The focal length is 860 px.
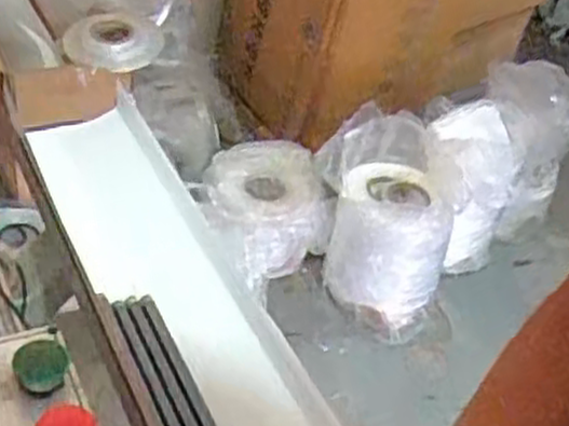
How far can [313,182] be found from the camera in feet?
6.096

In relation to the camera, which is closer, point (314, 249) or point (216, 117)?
point (314, 249)

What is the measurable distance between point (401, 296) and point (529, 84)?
53.4 cm

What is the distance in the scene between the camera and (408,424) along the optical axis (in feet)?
5.649

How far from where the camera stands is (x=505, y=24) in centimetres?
254.4

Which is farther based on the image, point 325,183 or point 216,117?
point 216,117

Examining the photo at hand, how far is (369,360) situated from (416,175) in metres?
0.391

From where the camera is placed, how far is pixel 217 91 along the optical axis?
230.5 cm

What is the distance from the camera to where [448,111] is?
76.29 inches

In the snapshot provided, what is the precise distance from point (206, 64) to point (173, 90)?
0.122 m

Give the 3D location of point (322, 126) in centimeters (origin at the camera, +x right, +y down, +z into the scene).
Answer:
(10.9, -24.9, 246.0)

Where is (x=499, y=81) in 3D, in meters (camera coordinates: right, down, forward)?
(0.470, -0.289, 1.881)

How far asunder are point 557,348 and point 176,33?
5.861ft

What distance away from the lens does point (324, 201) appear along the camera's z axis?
5.845 ft

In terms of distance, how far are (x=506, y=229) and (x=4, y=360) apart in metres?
1.616

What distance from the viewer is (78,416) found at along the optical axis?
58.1cm

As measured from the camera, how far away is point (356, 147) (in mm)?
1803

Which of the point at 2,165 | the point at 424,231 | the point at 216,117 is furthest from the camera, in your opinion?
the point at 216,117

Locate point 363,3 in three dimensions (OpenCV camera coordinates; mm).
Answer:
(185, -491, 1995)

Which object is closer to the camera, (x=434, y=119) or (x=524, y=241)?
(x=434, y=119)

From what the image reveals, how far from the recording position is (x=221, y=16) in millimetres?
2179

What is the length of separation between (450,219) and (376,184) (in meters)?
0.165

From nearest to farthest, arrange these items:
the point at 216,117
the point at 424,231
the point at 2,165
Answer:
the point at 424,231 → the point at 2,165 → the point at 216,117
